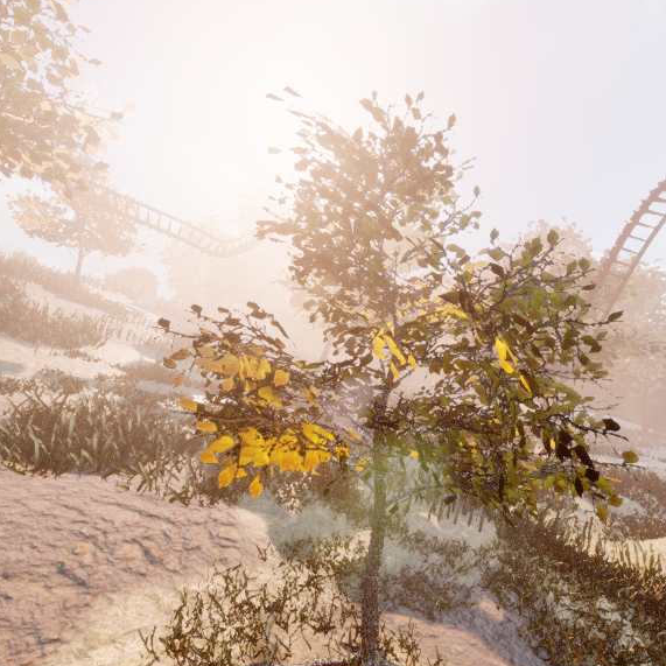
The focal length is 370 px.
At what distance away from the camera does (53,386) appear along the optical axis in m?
14.2

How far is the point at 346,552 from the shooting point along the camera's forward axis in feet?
27.5

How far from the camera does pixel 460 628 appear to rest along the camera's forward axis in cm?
654

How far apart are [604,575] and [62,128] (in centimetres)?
2486

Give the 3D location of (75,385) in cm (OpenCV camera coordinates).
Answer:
(-1050, 214, 1511)

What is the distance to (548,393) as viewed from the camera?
4.98 m

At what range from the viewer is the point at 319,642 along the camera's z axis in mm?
5687

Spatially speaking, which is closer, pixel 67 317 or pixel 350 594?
pixel 350 594

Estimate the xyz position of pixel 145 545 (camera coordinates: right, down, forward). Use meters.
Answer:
(-3.49, 3.94, 6.84)

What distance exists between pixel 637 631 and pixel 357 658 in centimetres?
731

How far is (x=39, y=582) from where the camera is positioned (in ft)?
17.7

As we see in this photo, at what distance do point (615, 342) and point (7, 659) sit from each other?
38.6 m

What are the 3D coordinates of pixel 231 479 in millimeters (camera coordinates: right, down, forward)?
(-958, 1388, 3491)

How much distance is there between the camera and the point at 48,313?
26.2 m

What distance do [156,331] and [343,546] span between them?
29.5 metres

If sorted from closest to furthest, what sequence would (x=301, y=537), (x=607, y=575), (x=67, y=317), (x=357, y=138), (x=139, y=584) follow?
1. (x=357, y=138)
2. (x=139, y=584)
3. (x=301, y=537)
4. (x=607, y=575)
5. (x=67, y=317)

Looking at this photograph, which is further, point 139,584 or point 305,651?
point 139,584

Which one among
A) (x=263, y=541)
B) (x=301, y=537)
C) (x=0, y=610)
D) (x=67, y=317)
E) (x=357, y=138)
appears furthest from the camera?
(x=67, y=317)

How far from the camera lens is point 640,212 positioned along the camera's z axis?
2530cm

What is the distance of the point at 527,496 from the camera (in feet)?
15.8

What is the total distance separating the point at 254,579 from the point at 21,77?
16.7 metres

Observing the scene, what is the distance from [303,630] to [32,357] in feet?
60.4

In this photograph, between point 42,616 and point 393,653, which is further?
point 393,653
